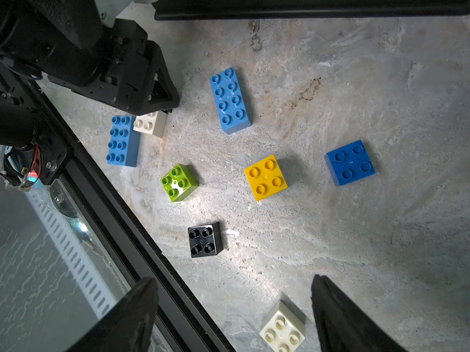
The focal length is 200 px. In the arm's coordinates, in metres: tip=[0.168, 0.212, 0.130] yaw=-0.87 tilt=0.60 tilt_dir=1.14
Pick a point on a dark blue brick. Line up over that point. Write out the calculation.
Dark blue brick: at (349, 161)
Spot straight below the gripper: (265, 232)
Gap right in the picture ≈ 0.079 m
Gap up in the picture ≈ 0.068 m
Picture right, in the arm's axes = (cos(yaw), sin(yaw)) = (cos(-0.87), sin(-0.87)) = (0.645, -0.764)
Picture up, in the arm's axes = (-sin(yaw), cos(yaw)) = (0.764, 0.645)
Move = gap right · picture right + gap up · picture up = 0.079 · (0.645, -0.764) + 0.068 · (0.764, 0.645) = (0.103, -0.016) m
Goal = tip + move = (0.168, 0.212) + (0.103, -0.016) = (0.271, 0.196) m
Length of the move = √(0.103² + (-0.016)²) = 0.104 m
Already lined up (within 0.02 m)? 0.104 ≥ 0.02, so no
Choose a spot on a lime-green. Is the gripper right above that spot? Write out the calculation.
Lime-green: at (179, 182)
Spot straight below the gripper: (265, 232)
Gap right in the picture ≈ -0.094 m
Gap up in the picture ≈ 0.051 m
Picture right, in the arm's axes = (cos(yaw), sin(yaw)) = (cos(-0.87), sin(-0.87)) = (0.645, -0.764)
Picture up, in the arm's axes = (-sin(yaw), cos(yaw)) = (0.764, 0.645)
Move = gap right · picture right + gap up · picture up = -0.094 · (0.645, -0.764) + 0.051 · (0.764, 0.645) = (-0.022, 0.105) m
Goal = tip + move = (0.168, 0.212) + (-0.022, 0.105) = (0.146, 0.317) m
Length of the move = √((-0.022)² + 0.105²) = 0.107 m
Lined up (within 0.02 m)? 0.107 ≥ 0.02, so no
